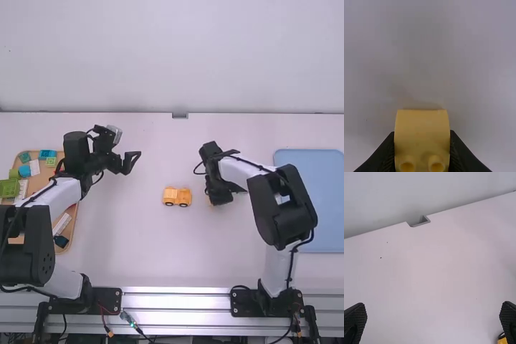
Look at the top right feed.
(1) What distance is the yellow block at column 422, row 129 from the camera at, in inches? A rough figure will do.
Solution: Somewhere near 3 inches.
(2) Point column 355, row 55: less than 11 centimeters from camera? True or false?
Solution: true
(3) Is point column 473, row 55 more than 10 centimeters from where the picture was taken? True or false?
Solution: false
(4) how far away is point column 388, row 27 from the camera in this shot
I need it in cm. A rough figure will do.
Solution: Point column 388, row 27 sits about 8 centimeters away.
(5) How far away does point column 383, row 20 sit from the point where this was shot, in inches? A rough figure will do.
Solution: Looks like 3 inches.
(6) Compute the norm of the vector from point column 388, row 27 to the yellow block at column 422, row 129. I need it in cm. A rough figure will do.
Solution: About 6 centimeters.
